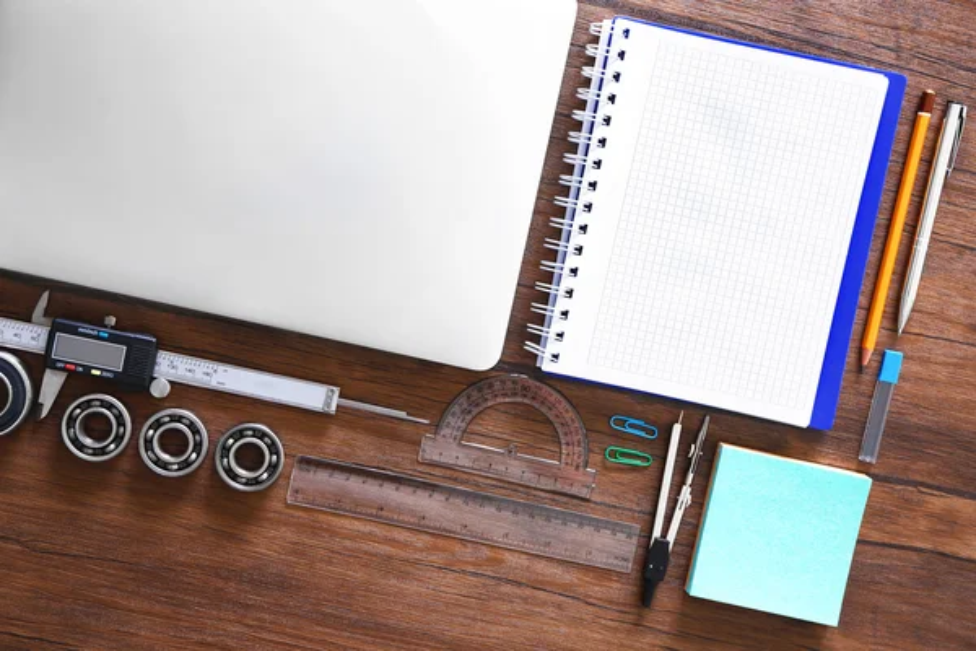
1. What's the camera's distance to the drafting compass?
approximately 30.5 inches
2. What depth does the camera see the yellow pencil at?
approximately 30.5 inches
3. what is distance between the yellow pencil seen at (897, 231) and the spot at (799, 526)
approximately 7.3 inches
4. For this image, is the spiral notebook less than 50 inches away from the camera? True or false?
true
5. I'd like the distance from the camera to the silver pen.
approximately 30.5 inches
6. Please tell me the depth of the spot at (296, 506) as seen from the camera.
approximately 30.4 inches
